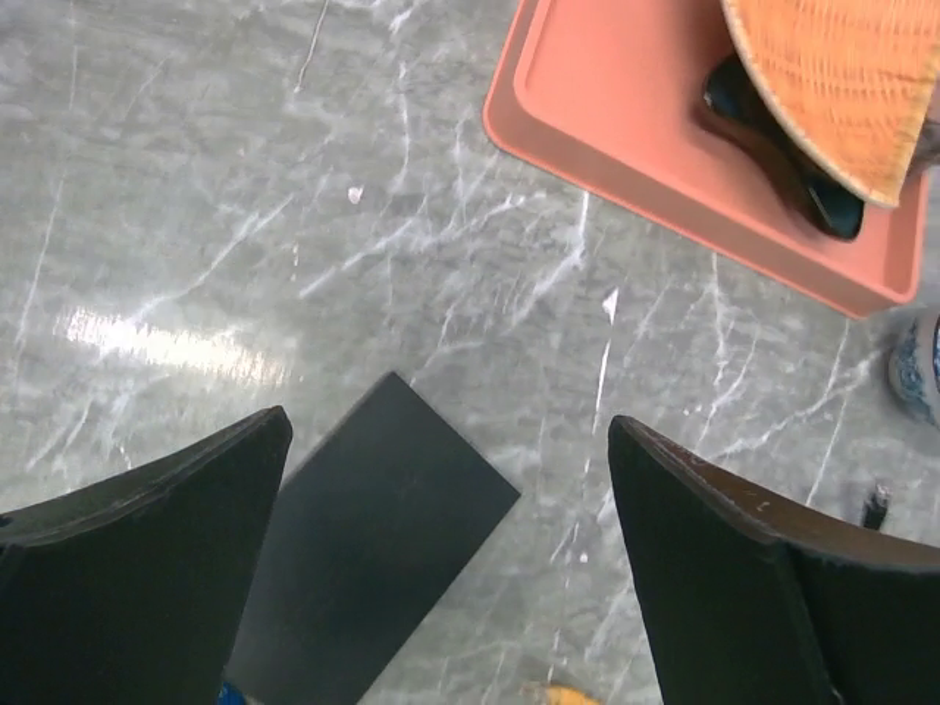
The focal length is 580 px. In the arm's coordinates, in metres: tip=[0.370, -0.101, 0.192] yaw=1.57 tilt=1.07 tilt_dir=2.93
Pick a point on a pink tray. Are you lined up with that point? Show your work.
Pink tray: at (598, 80)
Spot straight below the gripper: (351, 433)
Error right in the picture: about 0.152 m
Error up in the picture: about 0.235 m
Picture right, in the arm's axes = (cos(yaw), sin(yaw)) = (cos(1.57), sin(1.57)) = (0.001, 1.000)
Picture up, in the arm's axes = (-sin(yaw), cos(yaw)) = (-1.000, 0.001)
Move = error right * picture right + error up * picture up = 0.152 * (0.001, 1.000) + 0.235 * (-1.000, 0.001) = (-0.235, 0.152) m
Goal = tip + move = (0.370, -0.101) + (-0.235, 0.152) = (0.135, 0.051) m
Distance to move = sqrt((-0.235)^2 + 0.152^2) = 0.280 m
Lined up (within 0.02 m)? 0.280 >= 0.02, so no
